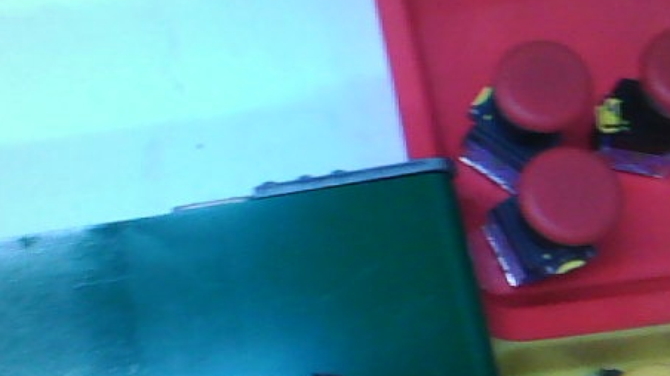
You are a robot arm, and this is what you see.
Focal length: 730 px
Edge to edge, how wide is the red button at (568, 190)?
approximately 3.6 centimeters
